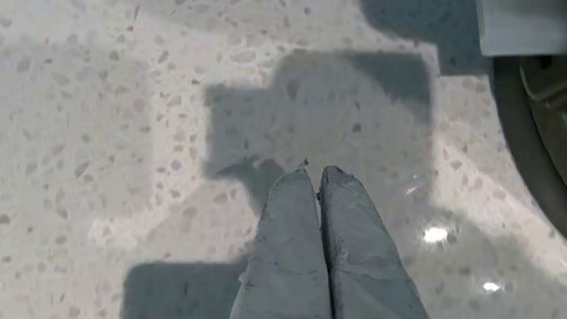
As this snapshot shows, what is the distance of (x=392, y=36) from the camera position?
0.166 meters

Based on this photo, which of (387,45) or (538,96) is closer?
(538,96)

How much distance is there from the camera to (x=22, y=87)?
0.507 ft

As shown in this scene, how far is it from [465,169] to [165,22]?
9.7cm

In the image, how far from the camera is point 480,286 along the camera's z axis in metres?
0.150

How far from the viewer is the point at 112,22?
161 mm

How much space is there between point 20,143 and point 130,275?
4.9 cm

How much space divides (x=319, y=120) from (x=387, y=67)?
2.6 cm

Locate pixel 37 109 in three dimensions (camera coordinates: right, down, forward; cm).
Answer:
(-7.0, -1.4, 15.4)

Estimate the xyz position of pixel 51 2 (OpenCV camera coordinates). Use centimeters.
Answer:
(-6.8, -4.5, 16.1)

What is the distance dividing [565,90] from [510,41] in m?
0.020

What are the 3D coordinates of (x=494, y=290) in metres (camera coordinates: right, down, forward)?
(0.059, 0.037, 0.150)

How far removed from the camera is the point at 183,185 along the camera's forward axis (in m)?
0.152

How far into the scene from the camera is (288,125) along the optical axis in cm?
15.8

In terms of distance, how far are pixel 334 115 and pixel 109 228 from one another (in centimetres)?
7.1

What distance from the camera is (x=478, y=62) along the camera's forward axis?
0.166 m

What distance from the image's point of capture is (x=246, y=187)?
15.3 centimetres

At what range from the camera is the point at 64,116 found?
0.504ft

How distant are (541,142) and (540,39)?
0.033 meters
